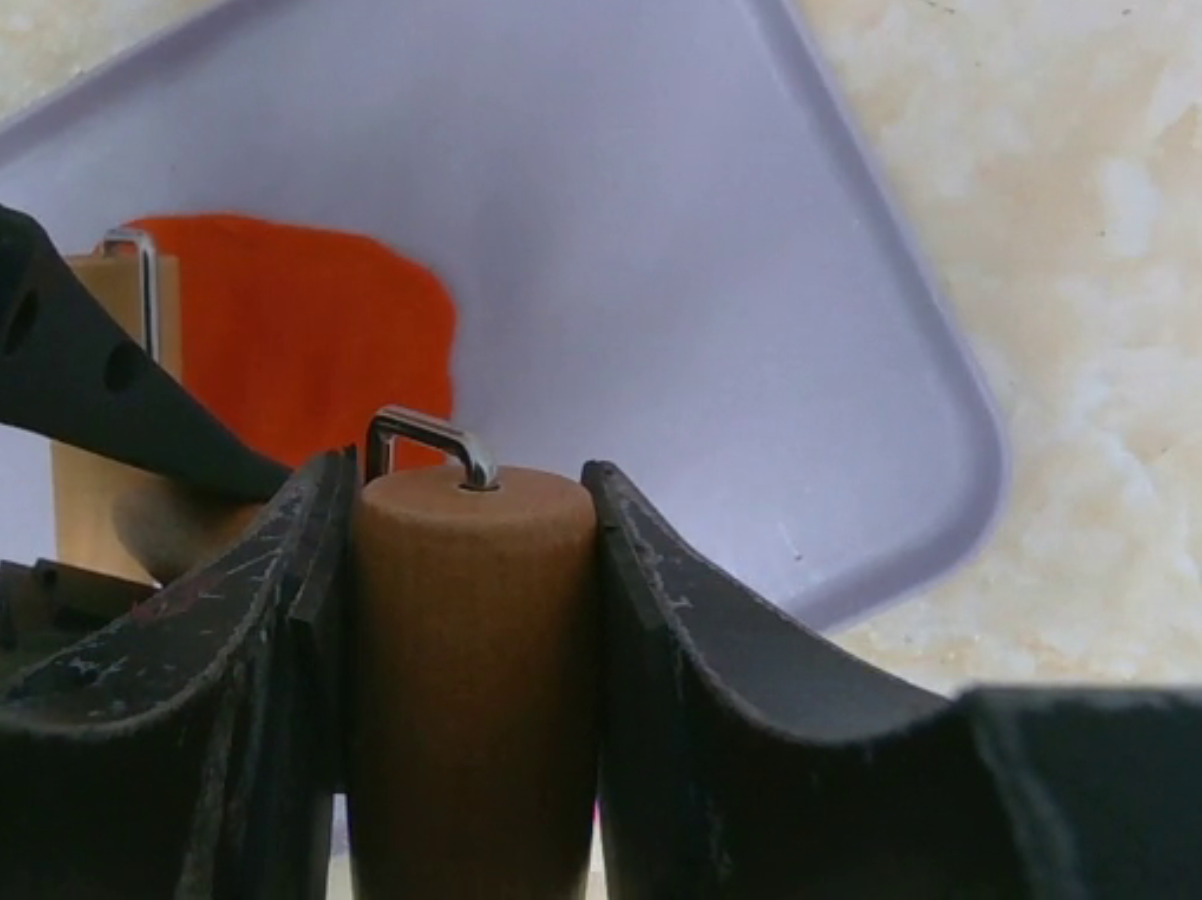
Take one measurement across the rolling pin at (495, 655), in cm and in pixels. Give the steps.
True size ~ 2.7 cm
Endpoints: (355, 653), (598, 658)
Apparent size = sqrt((598 - 355)**2 + (658 - 653)**2) = 243 px
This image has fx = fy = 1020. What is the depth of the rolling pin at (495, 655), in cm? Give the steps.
Distance from the camera = focal length * true size / apparent size = 1020 * 2.7 / 243 = 11.3 cm
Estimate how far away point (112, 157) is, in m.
0.284
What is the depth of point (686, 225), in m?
0.272
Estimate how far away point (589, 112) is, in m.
0.272
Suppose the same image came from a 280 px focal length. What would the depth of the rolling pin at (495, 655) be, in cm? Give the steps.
Distance from the camera = focal length * true size / apparent size = 280 * 2.7 / 243 = 3.1 cm
